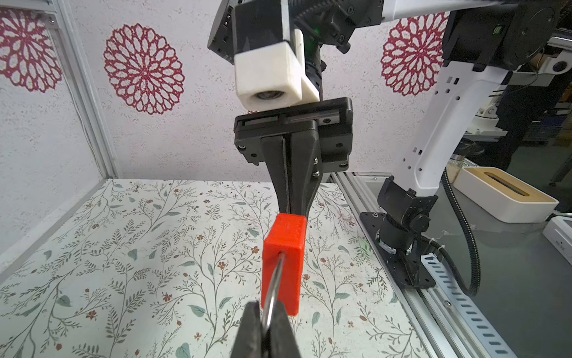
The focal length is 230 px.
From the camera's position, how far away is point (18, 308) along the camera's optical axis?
317 millimetres

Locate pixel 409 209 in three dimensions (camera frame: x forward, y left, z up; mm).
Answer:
(424, -216, -52)

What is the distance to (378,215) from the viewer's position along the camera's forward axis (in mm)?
597

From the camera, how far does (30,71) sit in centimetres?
44.2

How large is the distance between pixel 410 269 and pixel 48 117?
86.0 cm

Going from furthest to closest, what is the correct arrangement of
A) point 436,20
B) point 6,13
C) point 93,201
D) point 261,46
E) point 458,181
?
1. point 458,181
2. point 436,20
3. point 93,201
4. point 6,13
5. point 261,46

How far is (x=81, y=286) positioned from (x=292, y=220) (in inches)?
17.98

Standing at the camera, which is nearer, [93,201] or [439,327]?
[439,327]

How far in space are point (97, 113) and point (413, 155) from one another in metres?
0.784

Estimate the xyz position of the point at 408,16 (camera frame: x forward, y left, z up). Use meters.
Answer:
(0.263, -0.130, 0.164)

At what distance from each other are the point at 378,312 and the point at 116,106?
0.786 meters

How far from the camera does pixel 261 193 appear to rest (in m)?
0.646

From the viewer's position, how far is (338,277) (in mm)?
440

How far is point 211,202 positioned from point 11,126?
0.431 meters

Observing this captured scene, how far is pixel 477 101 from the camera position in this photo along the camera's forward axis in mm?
352

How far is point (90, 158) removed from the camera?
0.622 m

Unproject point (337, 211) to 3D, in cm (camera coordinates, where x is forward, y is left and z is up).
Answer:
(61.1, -13.2, -8.2)

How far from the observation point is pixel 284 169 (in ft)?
0.583

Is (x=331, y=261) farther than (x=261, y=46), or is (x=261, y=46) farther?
(x=331, y=261)

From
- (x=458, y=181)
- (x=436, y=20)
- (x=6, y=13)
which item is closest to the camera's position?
(x=6, y=13)

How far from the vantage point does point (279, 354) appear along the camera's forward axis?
0.064 meters

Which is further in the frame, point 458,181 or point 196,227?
point 458,181

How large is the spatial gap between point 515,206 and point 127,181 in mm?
1040
